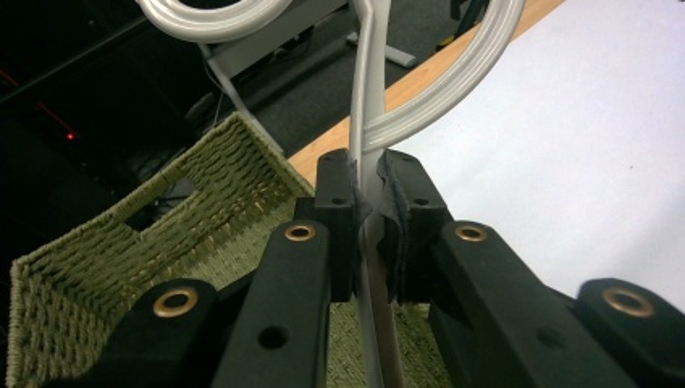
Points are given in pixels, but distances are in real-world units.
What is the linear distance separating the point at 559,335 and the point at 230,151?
382mm

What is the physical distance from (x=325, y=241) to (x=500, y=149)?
37.9 cm

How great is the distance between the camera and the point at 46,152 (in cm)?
108.6

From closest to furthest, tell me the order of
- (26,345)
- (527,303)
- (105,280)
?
1. (527,303)
2. (26,345)
3. (105,280)

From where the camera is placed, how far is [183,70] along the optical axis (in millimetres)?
1575

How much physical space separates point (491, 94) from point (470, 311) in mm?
461

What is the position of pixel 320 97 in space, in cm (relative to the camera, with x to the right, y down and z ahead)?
(-10.3, -48.7, 178.3)

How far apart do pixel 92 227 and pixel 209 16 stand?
1.086 feet

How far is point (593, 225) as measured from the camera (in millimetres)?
314

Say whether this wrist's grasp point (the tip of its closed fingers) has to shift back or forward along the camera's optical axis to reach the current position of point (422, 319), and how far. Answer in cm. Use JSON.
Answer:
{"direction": "forward", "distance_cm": 15.2}

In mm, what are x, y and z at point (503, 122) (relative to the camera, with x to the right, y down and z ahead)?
(197, -87, 423)

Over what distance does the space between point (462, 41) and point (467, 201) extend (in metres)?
0.356

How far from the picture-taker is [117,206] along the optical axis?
1.166 feet

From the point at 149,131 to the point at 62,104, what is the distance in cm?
32.8

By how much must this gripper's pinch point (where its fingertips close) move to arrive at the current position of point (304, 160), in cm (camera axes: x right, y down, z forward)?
(-6.4, -5.4, 40.3)

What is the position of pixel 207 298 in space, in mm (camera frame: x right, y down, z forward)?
(-24, 19, 63)

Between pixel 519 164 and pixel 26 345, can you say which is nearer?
pixel 26 345

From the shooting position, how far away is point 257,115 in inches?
72.70

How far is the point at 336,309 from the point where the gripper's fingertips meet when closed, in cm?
24.1

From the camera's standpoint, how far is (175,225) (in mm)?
395

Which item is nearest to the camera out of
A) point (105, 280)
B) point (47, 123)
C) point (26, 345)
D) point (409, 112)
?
point (409, 112)

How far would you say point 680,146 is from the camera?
338 millimetres

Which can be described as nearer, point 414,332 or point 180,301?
point 180,301

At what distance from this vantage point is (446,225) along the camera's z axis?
0.079 metres

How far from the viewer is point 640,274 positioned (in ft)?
0.917

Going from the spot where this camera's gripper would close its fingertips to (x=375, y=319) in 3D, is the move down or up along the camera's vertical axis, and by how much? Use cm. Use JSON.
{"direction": "down", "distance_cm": 2.7}

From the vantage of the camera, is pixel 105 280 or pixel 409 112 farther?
pixel 105 280
